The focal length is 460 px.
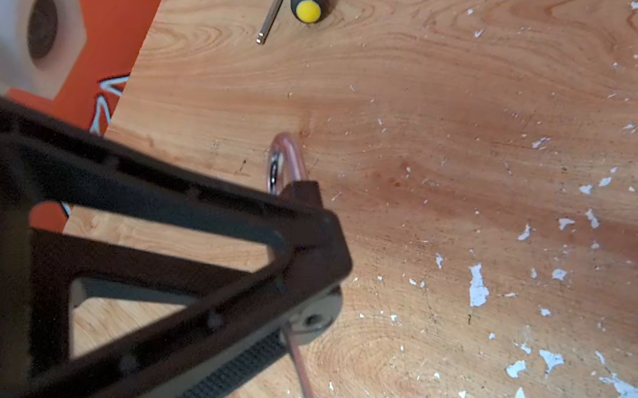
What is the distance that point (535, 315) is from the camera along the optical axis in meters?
0.199

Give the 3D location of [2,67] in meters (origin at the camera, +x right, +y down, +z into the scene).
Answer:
(-0.084, -0.032, 0.129)

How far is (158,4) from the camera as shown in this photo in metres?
0.635

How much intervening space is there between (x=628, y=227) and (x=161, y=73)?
46.5 centimetres

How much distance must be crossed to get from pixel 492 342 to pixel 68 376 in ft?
0.620

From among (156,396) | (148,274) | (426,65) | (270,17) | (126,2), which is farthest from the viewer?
(126,2)

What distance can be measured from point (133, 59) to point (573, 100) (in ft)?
1.837

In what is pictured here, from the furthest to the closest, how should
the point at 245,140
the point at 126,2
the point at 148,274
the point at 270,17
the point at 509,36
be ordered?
the point at 126,2 → the point at 270,17 → the point at 245,140 → the point at 509,36 → the point at 148,274

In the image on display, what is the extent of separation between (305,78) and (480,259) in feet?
0.654

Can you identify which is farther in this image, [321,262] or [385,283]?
[385,283]

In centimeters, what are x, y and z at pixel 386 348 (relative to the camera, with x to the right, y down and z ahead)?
(3.7, 7.6, 23.9)

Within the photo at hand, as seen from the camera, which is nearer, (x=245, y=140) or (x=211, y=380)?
(x=211, y=380)

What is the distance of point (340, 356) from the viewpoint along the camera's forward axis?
0.839 ft

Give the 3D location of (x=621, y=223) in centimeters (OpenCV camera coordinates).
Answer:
(13.2, 1.0, 19.1)

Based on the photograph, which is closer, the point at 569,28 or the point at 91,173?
the point at 91,173

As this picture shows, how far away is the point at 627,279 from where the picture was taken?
0.183 metres

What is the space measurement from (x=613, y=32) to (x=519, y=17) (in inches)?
2.06

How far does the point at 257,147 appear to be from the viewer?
0.366 metres

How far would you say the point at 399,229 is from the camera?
10.25 inches

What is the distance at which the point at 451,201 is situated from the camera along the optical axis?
245mm

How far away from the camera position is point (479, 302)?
217mm

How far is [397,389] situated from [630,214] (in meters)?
0.133

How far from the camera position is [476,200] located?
23.7 centimetres
